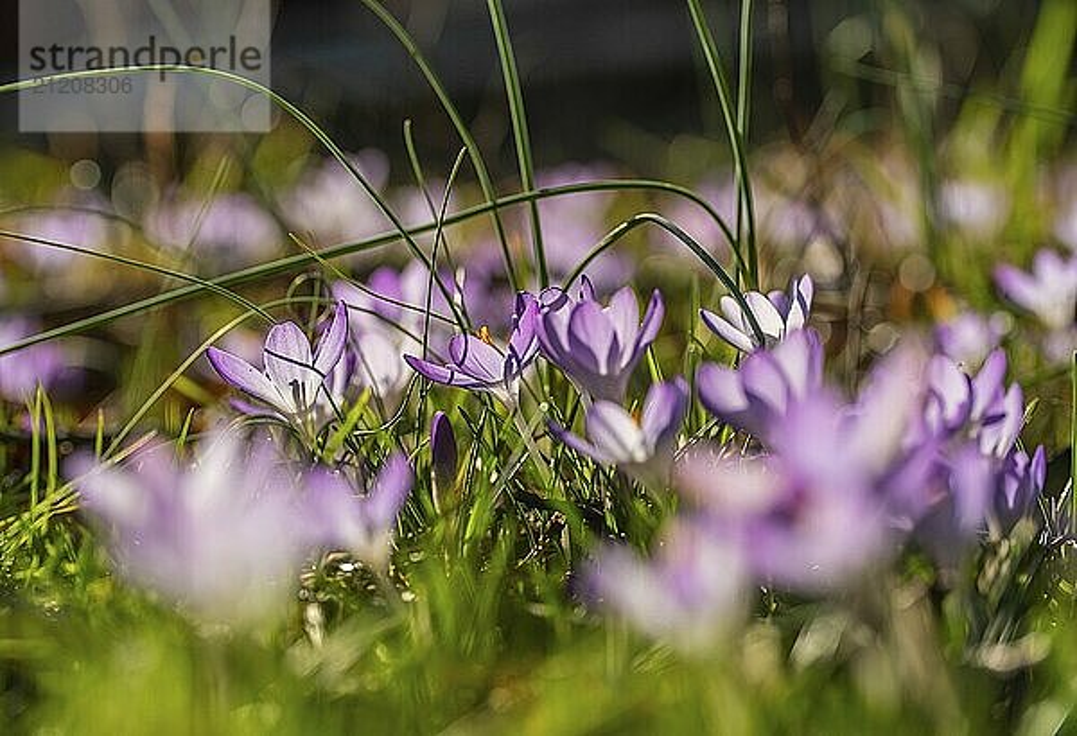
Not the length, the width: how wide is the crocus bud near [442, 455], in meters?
Roughly 0.008 meters.
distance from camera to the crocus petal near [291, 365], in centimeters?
86.5 centimeters or so.
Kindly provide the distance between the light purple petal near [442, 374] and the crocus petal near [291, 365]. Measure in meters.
Just about 0.061 meters.
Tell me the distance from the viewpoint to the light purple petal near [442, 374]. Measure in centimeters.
83.4 centimeters from the camera.
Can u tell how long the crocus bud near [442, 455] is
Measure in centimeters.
Roughly 3.2 centimeters at its longest.
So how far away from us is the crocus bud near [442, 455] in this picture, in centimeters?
It's about 85.9 centimeters away.
